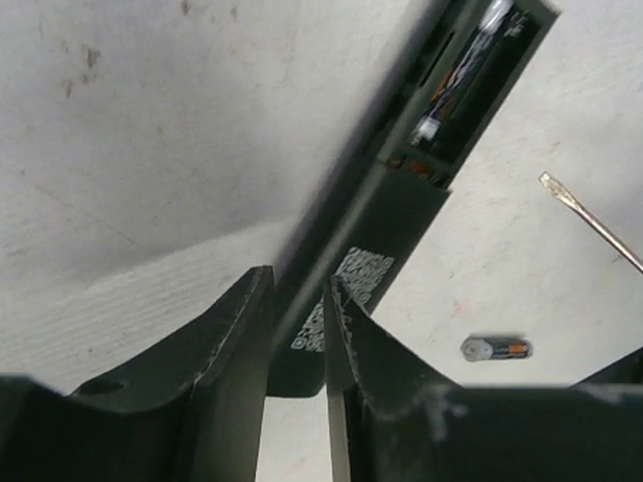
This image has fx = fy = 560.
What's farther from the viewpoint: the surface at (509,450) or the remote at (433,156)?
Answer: Probably the remote at (433,156).
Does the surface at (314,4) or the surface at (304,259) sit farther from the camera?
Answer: The surface at (304,259) is further.
